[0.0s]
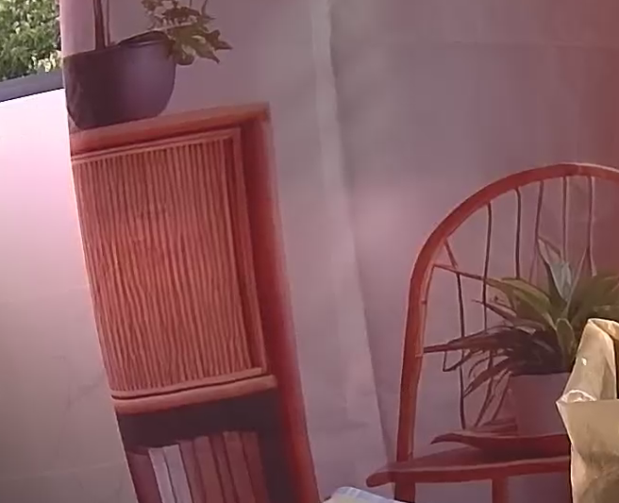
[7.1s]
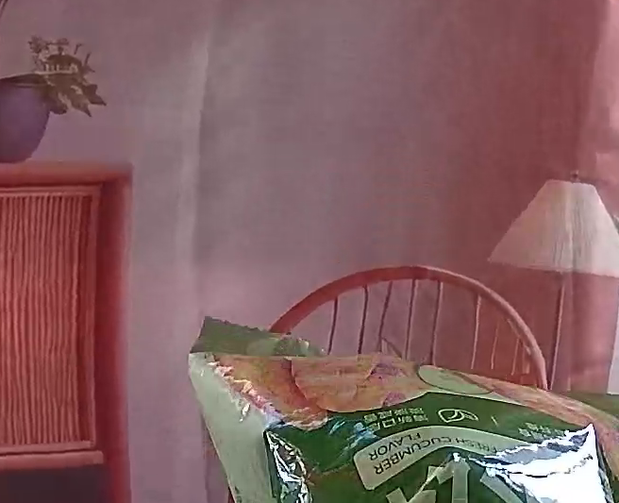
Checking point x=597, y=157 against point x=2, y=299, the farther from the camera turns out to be point x=597, y=157.
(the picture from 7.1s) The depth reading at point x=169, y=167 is 71.1 cm.
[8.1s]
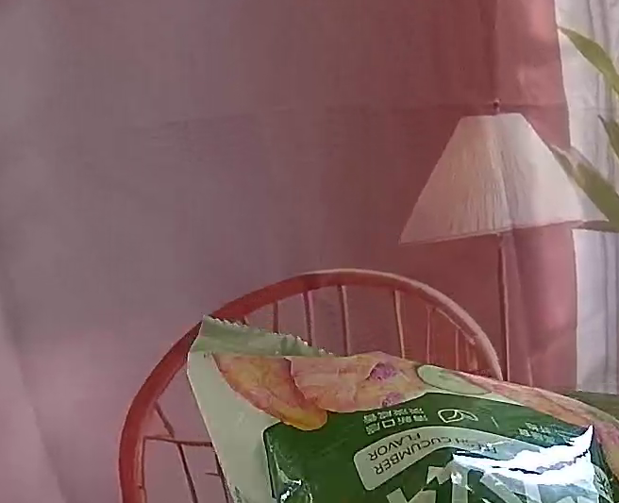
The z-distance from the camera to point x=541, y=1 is 69.6 cm.
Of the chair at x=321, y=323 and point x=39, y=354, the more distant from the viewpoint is the chair at x=321, y=323.
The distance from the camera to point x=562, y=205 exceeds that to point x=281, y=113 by 13.6 cm.
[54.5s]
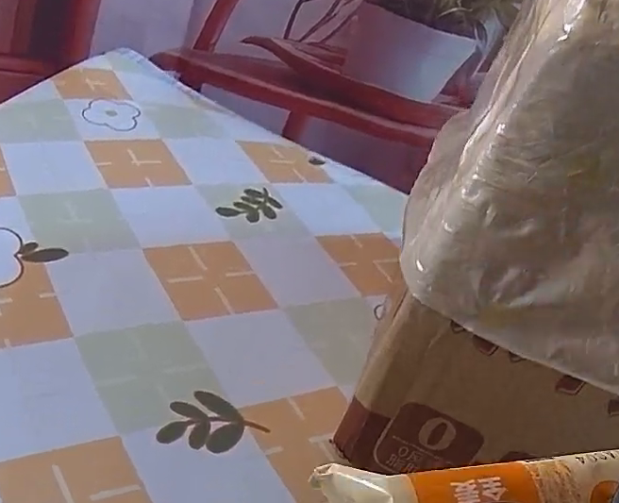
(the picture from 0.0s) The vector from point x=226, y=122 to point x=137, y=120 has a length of 9.1 cm.
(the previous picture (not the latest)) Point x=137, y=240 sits 54.5 cm from the camera.
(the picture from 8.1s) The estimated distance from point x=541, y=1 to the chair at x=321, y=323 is 41.4 cm.
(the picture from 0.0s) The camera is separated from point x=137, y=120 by 70.1 cm.
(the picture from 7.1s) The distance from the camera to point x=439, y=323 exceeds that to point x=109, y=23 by 13.1 cm.
